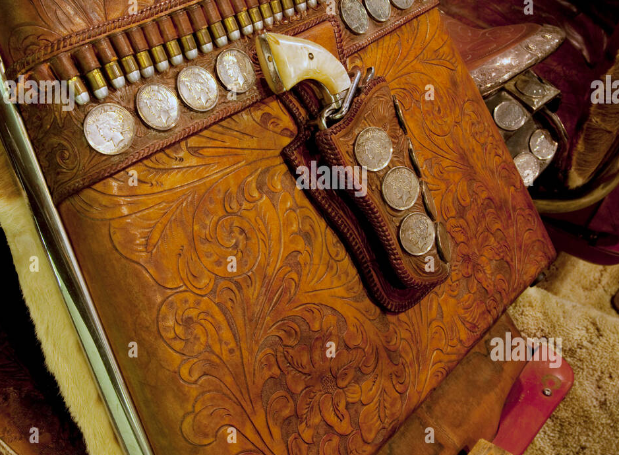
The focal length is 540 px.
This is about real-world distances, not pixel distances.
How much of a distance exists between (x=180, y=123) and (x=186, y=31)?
0.09m

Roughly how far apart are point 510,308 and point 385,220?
0.81 meters

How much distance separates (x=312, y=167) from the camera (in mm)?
591

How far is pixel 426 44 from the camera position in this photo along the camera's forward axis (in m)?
0.71

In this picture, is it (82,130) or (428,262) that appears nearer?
(82,130)

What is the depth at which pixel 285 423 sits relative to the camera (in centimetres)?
57

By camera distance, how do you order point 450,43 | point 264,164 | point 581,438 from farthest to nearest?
point 581,438, point 450,43, point 264,164

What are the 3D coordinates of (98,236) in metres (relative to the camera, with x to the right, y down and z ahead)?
(-0.19, 0.01, 0.50)

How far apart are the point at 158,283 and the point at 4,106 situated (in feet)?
0.68

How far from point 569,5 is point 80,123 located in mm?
1322

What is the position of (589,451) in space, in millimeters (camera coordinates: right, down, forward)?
(558, 445, 1062)

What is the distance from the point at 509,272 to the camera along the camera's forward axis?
764 mm

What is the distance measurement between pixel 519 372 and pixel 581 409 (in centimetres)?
37

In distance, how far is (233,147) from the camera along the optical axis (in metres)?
0.56

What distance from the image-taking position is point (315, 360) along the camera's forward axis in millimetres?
589

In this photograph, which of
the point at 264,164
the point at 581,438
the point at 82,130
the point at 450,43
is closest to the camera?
the point at 82,130

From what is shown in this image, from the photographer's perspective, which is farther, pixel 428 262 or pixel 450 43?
pixel 450 43

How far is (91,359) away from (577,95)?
3.50ft

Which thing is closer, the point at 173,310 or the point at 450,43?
the point at 173,310

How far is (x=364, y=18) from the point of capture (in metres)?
0.65

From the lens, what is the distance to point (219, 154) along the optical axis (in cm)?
55

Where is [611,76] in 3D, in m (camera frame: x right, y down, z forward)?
(0.53, -0.26, 0.91)

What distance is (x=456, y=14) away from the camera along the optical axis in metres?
1.34
